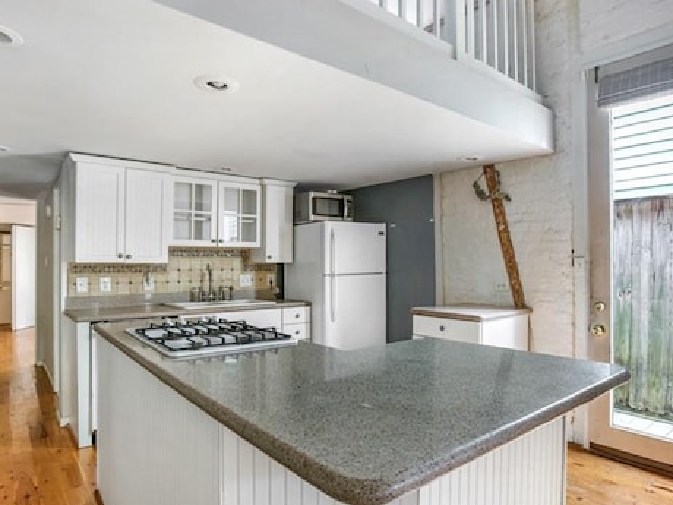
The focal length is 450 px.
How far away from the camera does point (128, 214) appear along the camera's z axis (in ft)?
11.7

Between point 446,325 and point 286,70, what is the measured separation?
206cm

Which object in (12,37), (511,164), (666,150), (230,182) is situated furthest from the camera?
(230,182)

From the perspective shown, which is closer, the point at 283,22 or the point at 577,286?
the point at 283,22

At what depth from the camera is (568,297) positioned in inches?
120

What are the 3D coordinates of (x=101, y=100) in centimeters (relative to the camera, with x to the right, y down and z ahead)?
(-111, -72, 217)

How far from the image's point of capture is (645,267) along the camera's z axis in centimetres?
269

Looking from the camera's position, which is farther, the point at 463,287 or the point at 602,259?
the point at 463,287

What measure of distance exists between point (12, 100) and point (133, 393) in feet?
4.87

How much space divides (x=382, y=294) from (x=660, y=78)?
2.80m

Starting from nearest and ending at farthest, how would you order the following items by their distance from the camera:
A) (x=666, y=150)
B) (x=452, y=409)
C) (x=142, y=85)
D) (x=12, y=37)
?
(x=452, y=409) < (x=12, y=37) < (x=142, y=85) < (x=666, y=150)

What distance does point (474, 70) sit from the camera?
2.50 m

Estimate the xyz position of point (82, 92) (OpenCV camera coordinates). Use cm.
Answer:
(-114, -72, 207)

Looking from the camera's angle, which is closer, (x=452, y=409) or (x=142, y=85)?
(x=452, y=409)

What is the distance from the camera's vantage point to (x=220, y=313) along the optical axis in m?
3.70

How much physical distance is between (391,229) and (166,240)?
2.10 meters

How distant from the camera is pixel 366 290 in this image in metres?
4.39

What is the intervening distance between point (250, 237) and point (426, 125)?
2.39 metres

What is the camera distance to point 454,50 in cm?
239

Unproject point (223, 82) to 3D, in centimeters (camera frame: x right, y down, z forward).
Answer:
(-48, -72, 195)

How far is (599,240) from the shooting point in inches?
114

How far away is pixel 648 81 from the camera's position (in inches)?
104

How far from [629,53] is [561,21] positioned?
580 mm
